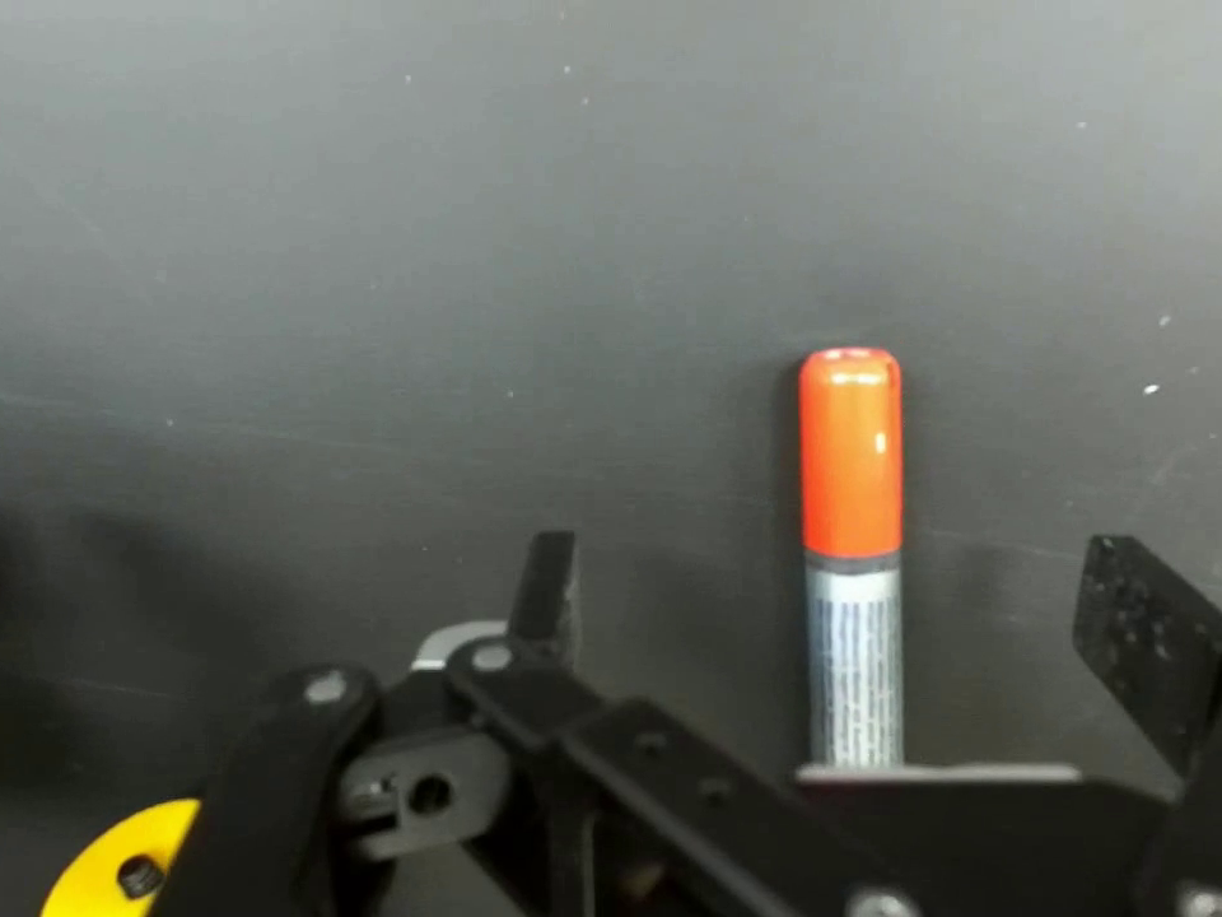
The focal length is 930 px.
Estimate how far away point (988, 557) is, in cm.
18.8
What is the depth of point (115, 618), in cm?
19.2
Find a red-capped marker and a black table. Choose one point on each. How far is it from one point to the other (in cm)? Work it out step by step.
Red-capped marker: pixel (852, 562), depth: about 17.0 cm
Black table: pixel (350, 254), depth: about 17.4 cm
Difference across the image: about 10.9 cm
Depth difference = 17.4 - 17.0 = 0.4 cm
Distance = sqrt(difference across the image^2 + depth difference^2) = sqrt(10.9^2 + 0.4^2) = 10.9 cm
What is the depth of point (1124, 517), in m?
0.186
